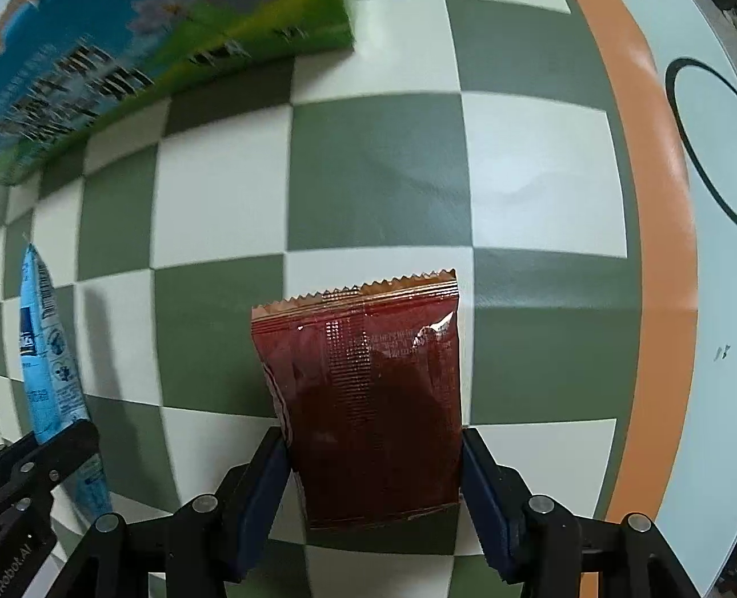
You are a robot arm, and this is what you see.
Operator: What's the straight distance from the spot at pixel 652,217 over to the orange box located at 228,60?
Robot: I can't answer that: there isn't an orange box in the photo.
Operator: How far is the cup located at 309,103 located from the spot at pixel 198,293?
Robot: I'd need a view that shows the cup, and this one doesn't.
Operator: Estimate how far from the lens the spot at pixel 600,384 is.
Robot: 12.5 centimeters.
